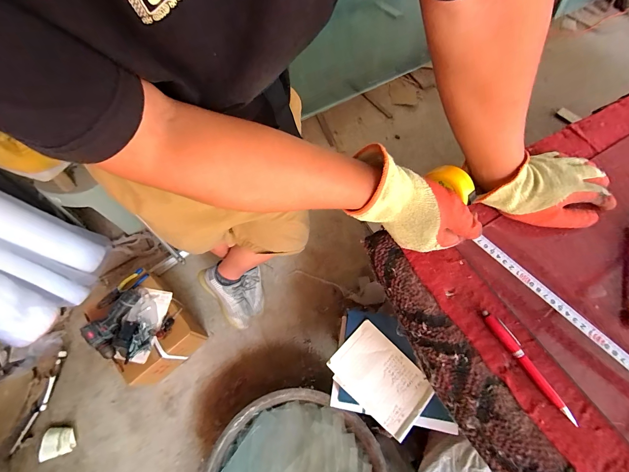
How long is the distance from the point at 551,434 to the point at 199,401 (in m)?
1.11

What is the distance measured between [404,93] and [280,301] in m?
1.46

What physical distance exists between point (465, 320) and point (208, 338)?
104.0cm

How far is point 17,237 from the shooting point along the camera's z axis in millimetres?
1042

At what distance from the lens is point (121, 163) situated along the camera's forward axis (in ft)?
0.73

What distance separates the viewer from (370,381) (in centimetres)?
78.7

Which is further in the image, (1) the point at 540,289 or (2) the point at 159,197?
(2) the point at 159,197

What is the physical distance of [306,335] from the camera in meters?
1.16

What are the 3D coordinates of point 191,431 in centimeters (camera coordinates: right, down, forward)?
(-44.9, 71.4, 102.5)

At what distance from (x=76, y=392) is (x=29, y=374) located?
19.4cm

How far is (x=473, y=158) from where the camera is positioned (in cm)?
38.2

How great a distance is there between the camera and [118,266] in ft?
4.14

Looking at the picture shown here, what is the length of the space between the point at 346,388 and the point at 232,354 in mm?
556

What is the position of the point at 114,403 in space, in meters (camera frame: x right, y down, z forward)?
(-0.743, 0.624, 1.043)

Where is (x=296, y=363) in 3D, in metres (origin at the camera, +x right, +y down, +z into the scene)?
(-0.071, 0.504, 1.107)

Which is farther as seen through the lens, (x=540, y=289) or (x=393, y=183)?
(x=540, y=289)

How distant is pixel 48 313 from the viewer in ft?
3.67

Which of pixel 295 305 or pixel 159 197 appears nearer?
pixel 159 197

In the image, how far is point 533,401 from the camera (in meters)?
0.33

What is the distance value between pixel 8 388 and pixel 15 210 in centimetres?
66.7

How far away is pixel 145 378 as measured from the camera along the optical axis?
3.151ft

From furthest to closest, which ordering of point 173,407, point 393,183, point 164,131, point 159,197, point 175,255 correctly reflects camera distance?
1. point 175,255
2. point 173,407
3. point 159,197
4. point 393,183
5. point 164,131

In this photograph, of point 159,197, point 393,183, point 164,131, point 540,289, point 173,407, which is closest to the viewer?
point 164,131
